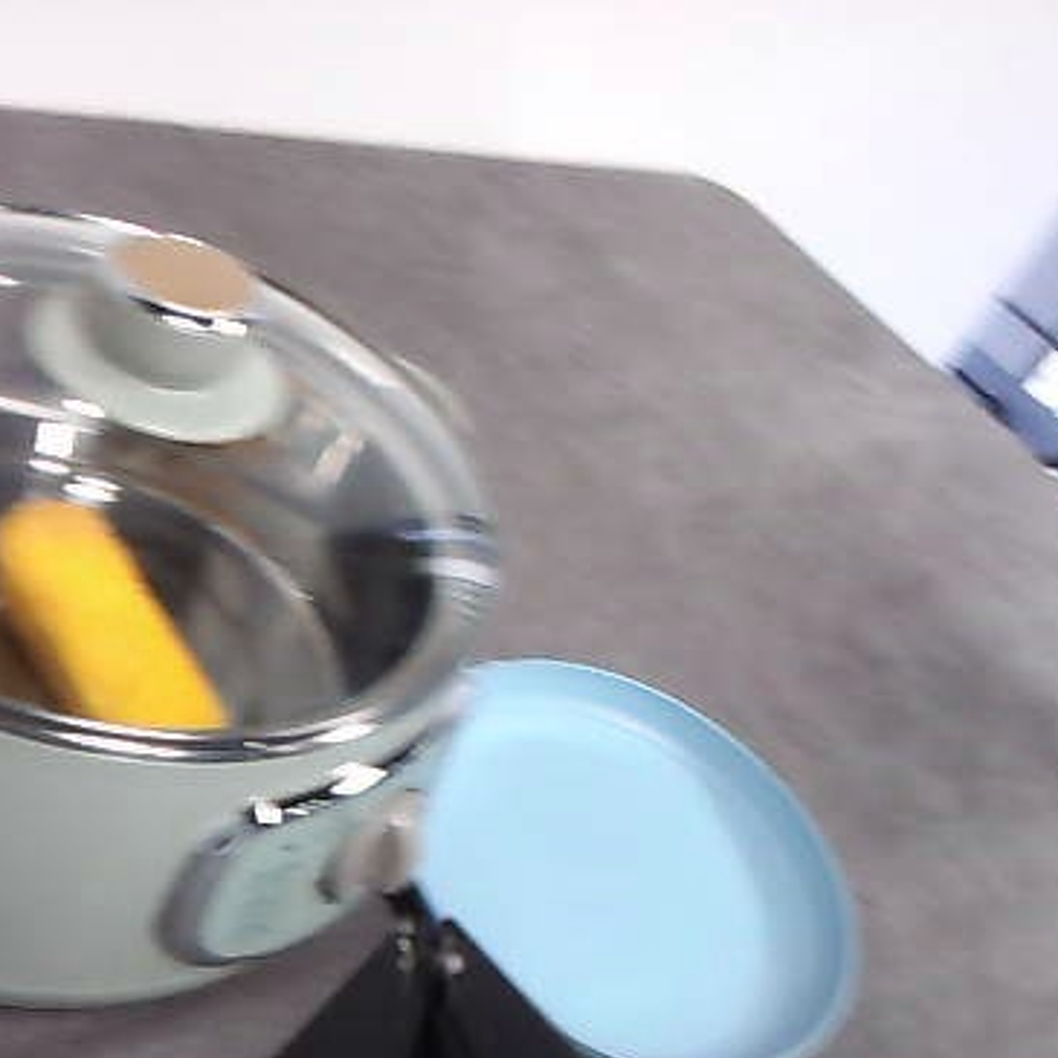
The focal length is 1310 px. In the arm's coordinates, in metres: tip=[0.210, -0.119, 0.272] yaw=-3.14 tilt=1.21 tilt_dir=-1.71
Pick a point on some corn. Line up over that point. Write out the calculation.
Corn: pixel (102, 613)
Spot straight below the gripper: below the picture
Offset right in the picture: about -0.045 m
Offset up in the picture: about 0.246 m
Picture right, in the arm's axes = (cos(yaw), sin(yaw)) = (cos(-3.14), sin(-3.14)) = (-1.000, -0.002)
Picture up, in the arm's axes = (-sin(yaw), cos(yaw)) = (0.002, -1.000)
Move = offset right * picture right + offset up * picture up = -0.045 * (-1.000, -0.002) + 0.246 * (0.002, -1.000) = (0.045, -0.246) m
Goal = tip + move = (0.210, -0.119) + (0.045, -0.246) = (0.255, -0.365) m
Distance to move = sqrt(0.045^2 + (-0.246)^2) = 0.250 m
Lined up to begin with (within 0.02 m)? 0.250 >= 0.02, so no
